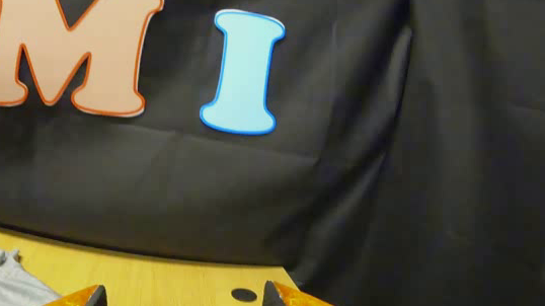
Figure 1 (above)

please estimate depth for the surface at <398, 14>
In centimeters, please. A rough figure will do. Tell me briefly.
Close to 91 cm.
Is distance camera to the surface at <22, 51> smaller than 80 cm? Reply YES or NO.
YES
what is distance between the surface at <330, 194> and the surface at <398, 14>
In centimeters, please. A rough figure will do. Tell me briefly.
Somewhere around 68 cm.
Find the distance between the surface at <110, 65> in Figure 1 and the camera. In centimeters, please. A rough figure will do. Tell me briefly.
Approximately 57 cm.
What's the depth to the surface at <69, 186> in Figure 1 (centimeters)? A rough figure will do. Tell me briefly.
It's roughly 58 cm from the lens.
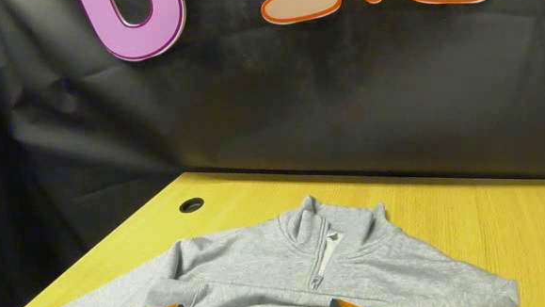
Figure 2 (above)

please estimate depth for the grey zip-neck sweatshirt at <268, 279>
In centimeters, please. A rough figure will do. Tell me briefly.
It's 36 cm away.
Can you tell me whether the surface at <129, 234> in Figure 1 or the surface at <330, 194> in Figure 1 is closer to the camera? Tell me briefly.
the surface at <129, 234> in Figure 1
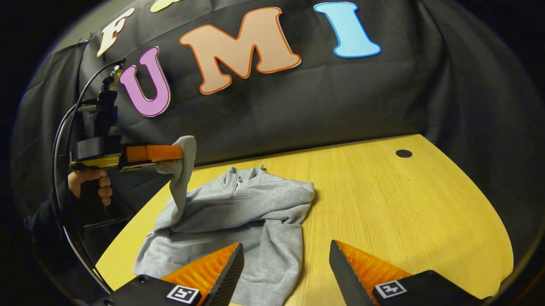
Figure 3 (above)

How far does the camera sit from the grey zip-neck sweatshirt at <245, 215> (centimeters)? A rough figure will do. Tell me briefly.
38 cm, roughly.
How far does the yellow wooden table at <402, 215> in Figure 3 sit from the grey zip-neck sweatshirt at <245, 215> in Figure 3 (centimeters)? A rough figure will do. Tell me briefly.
Looks like 34 cm.
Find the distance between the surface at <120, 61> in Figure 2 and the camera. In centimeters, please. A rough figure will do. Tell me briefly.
About 56 cm.
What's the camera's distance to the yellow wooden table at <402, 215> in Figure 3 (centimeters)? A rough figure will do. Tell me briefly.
About 27 cm from the camera.
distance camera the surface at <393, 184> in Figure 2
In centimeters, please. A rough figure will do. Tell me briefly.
It's 51 cm away.
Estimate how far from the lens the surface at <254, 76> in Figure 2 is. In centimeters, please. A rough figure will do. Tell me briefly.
51 cm.
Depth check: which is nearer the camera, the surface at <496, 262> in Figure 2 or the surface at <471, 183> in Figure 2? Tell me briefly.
Should be the surface at <496, 262> in Figure 2.
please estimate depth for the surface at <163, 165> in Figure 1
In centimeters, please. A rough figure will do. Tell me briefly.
I'd estimate 65 cm.
